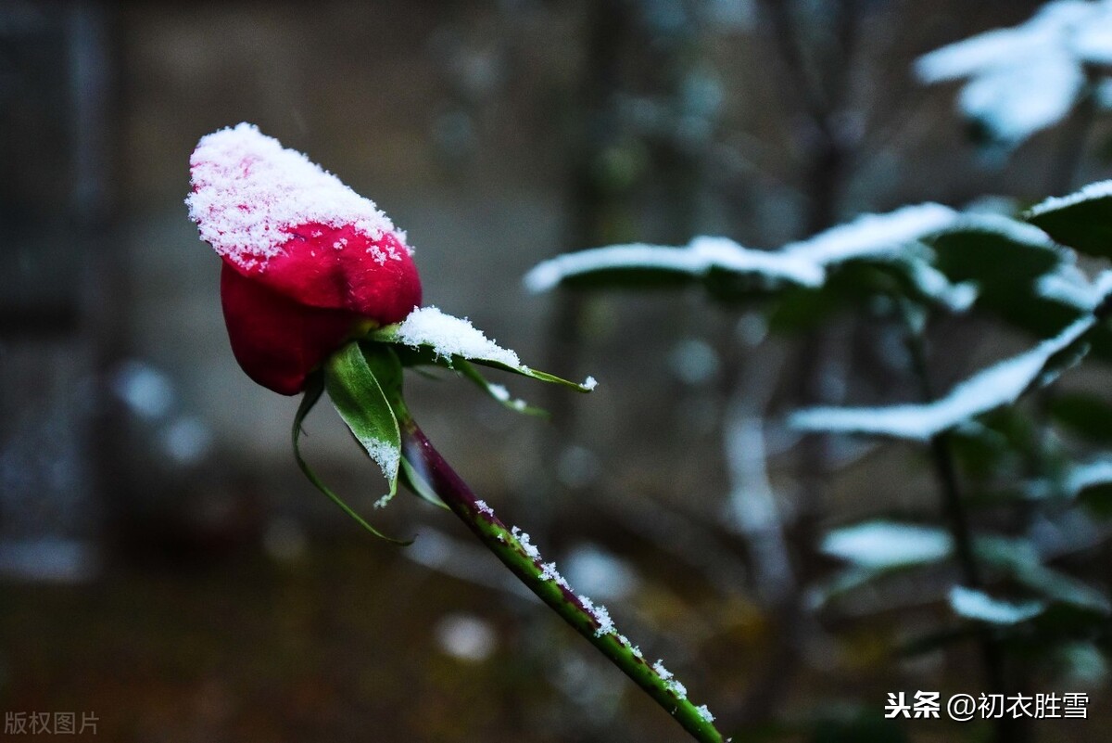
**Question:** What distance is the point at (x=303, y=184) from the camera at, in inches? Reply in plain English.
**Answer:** From where the picture was taken, the point at (x=303, y=184) is about 6 inches away.

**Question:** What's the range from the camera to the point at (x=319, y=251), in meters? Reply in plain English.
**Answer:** Measured from the camera, the point at (x=319, y=251) is 0.14 meters away.

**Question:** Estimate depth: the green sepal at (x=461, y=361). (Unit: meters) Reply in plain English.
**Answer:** From the viewpoint of this photo, the green sepal at (x=461, y=361) is 0.15 meters away.

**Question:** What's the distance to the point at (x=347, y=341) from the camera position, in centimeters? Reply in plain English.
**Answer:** The point at (x=347, y=341) lies at roughly 15 centimeters from the camera.

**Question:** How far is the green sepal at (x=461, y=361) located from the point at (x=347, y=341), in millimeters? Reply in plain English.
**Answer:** Between the green sepal at (x=461, y=361) and the point at (x=347, y=341), the distance is 17 millimeters.

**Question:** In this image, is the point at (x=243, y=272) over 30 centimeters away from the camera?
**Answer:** nope

